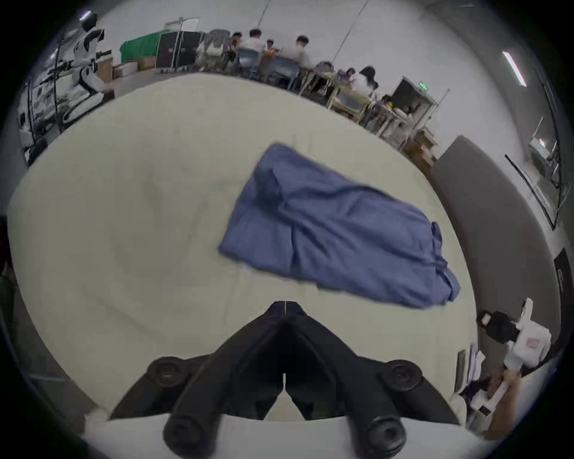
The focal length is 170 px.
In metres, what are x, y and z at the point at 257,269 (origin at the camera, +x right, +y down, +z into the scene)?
(-0.037, 0.050, 0.211)

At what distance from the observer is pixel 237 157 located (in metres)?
0.313

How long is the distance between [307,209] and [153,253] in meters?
0.244

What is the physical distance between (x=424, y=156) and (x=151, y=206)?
5.731 m

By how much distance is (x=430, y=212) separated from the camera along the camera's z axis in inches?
22.98

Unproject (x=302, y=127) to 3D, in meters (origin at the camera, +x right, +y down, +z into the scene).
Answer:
(0.053, -0.359, 0.521)

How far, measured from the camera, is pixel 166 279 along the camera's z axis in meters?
0.162

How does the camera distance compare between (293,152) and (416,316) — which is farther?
(293,152)

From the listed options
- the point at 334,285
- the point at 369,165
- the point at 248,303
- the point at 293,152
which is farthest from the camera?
the point at 369,165

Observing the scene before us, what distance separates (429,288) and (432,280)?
0.040 metres

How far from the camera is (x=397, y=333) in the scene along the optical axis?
0.218 meters

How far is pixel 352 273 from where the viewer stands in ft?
0.812

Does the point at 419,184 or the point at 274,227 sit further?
the point at 419,184

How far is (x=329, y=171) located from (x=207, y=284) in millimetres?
344

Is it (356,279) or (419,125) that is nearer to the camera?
(356,279)

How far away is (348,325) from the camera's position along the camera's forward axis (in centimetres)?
20.5

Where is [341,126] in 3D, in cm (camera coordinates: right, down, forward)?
(27.2, -52.1, 72.6)

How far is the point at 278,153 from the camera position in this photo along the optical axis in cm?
35.4

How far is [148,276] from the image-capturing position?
6.07 inches

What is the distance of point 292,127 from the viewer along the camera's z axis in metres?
0.493

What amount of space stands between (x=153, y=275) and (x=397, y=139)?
4.424 metres

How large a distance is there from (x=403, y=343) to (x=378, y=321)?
83mm

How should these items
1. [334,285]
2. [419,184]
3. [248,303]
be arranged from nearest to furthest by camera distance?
[248,303] → [334,285] → [419,184]
